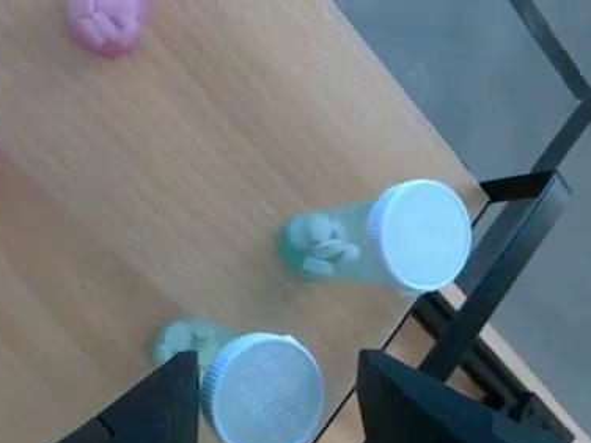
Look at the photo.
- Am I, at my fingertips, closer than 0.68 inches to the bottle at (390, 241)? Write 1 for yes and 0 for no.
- 0
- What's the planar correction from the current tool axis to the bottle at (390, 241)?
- right: 1.0 inches; up: 0.9 inches
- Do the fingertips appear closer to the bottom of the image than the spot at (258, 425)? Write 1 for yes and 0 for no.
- 0
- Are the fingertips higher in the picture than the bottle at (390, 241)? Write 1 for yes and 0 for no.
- 0
